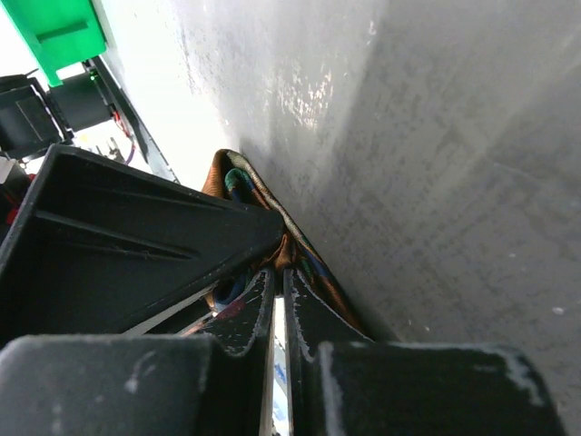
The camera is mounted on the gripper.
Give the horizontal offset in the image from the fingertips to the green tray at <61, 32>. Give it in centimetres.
left: 18.7 centimetres
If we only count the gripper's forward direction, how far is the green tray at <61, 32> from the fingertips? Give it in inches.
about 9.0 inches
